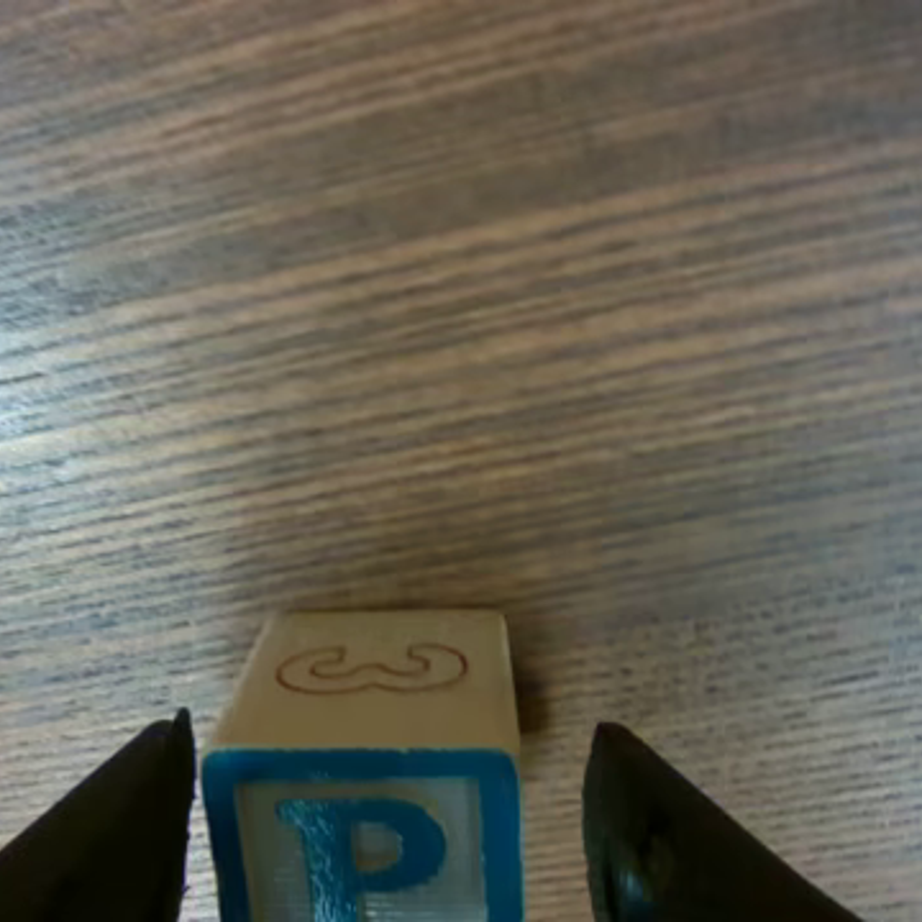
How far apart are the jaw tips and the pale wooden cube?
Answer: About 0.9 inches
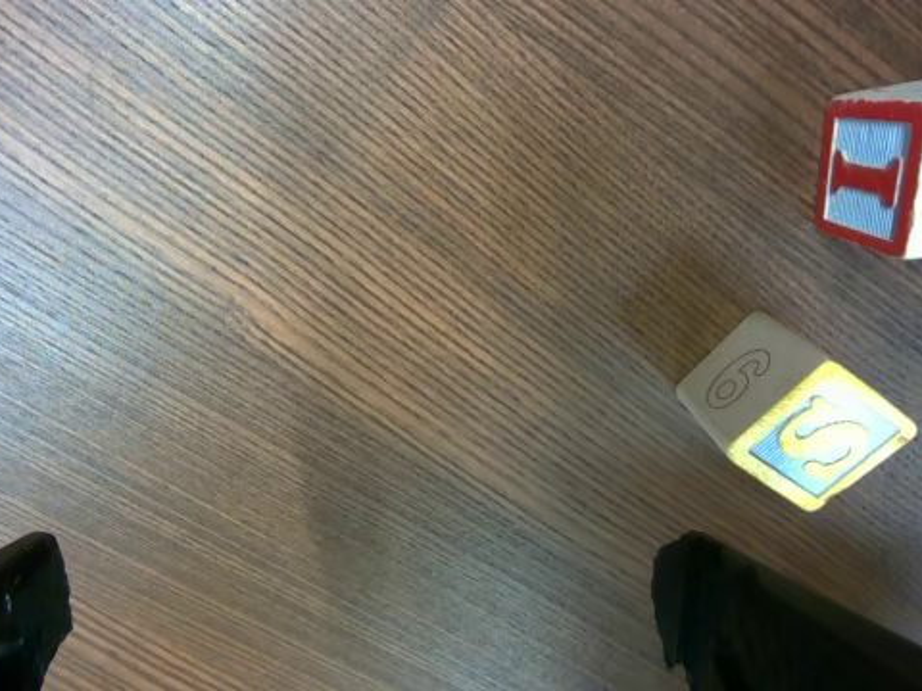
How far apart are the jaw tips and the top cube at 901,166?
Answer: About 4.9 inches
